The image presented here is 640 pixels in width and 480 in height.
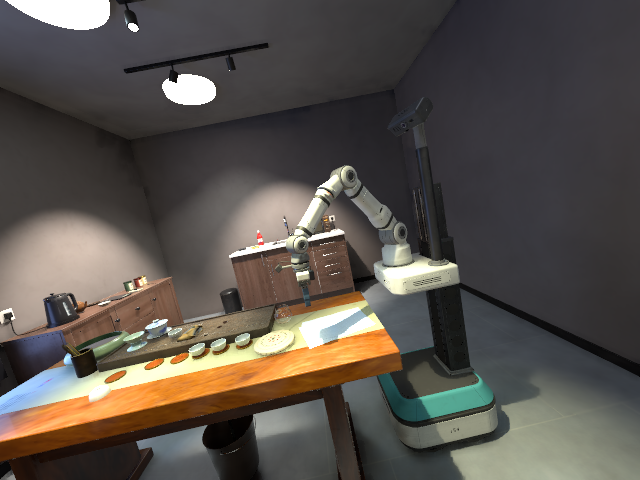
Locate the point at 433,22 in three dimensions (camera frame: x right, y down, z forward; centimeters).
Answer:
(107.0, -205.0, 229.1)

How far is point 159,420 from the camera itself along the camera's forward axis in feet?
2.698

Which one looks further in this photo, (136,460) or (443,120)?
(443,120)

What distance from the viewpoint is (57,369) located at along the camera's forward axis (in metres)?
1.250

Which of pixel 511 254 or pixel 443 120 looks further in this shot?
pixel 443 120

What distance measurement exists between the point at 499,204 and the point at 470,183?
0.395 m

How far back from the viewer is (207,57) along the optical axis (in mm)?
2106

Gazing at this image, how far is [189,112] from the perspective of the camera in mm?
3029

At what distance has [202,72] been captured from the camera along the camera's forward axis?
2.327 metres

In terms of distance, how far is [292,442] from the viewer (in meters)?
1.376

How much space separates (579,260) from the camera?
1535 millimetres

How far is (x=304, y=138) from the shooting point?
11.723 feet

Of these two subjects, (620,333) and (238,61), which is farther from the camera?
(238,61)

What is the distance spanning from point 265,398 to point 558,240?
2.041m

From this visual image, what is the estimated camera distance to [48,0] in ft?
4.459

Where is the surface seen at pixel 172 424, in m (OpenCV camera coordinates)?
(-0.585, 0.732, 0.965)

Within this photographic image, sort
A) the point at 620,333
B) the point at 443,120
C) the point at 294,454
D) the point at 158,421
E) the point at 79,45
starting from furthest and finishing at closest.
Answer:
the point at 443,120 → the point at 79,45 → the point at 620,333 → the point at 294,454 → the point at 158,421

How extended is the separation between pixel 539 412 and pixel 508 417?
0.159 meters

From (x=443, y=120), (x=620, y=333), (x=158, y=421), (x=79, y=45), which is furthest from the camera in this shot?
(x=443, y=120)

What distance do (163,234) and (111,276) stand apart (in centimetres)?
105.8

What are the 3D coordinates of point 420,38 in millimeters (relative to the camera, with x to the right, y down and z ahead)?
(1031, -2067, 2494)

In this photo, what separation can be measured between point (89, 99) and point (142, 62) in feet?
2.777

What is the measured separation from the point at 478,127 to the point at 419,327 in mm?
1860
